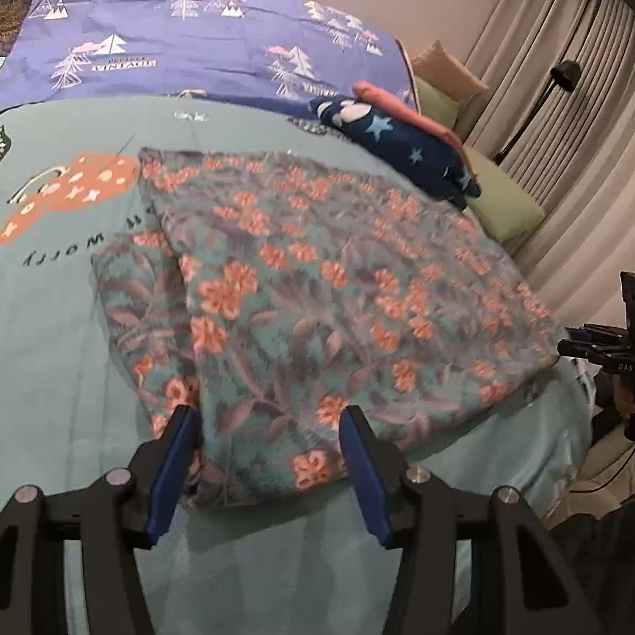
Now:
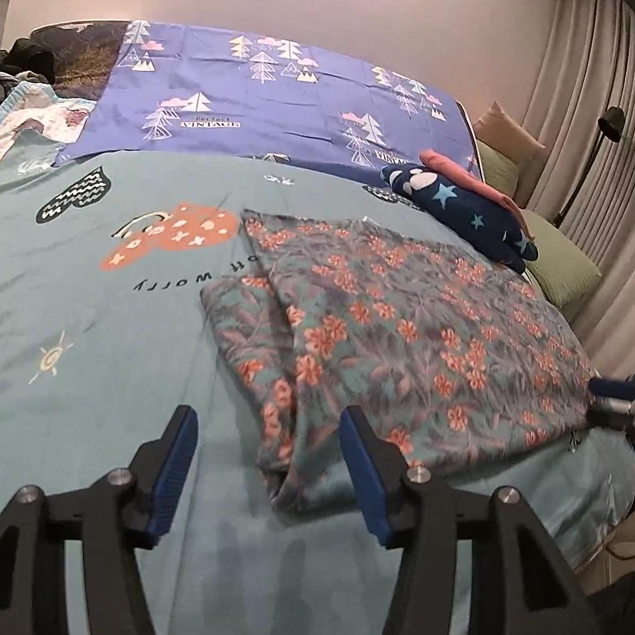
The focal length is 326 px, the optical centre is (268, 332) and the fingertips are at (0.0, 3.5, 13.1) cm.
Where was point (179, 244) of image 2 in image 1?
[73, 203]
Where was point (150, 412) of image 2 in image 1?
[44, 421]
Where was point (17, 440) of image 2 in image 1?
out of view
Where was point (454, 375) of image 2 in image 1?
[395, 324]
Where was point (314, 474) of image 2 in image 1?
[241, 465]
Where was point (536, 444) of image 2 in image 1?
[493, 399]
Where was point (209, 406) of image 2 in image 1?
[104, 409]
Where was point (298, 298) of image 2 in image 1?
[194, 246]
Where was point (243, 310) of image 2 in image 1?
[134, 280]
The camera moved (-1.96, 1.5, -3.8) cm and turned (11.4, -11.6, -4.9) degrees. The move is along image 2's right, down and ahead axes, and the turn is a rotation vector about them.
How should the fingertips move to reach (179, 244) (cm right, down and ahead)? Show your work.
In image 1: (73, 203)
Lens distortion: too large to triangulate
Estimated depth ≈ 31.0 cm
Right of the camera ≈ -8.9 cm
Down from the camera ≈ -8.8 cm
Offset = (right, down, depth) - fingertips = (-8.9, -8.8, 31.0) - (0.0, 3.5, 13.1) = (-8.9, -12.3, 17.9) cm
Is that point where the fingertips would close? no
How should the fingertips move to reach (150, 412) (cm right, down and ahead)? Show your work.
In image 1: (44, 421)
Lens distortion: too large to triangulate
Estimated depth ≈ 17.7 cm
Right of the camera ≈ -6.8 cm
Down from the camera ≈ 4.6 cm
Offset = (right, down, depth) - fingertips = (-6.8, 4.6, 17.7) - (0.0, 3.5, 13.1) = (-6.8, 1.1, 4.6) cm
Is that point where the fingertips would close? no
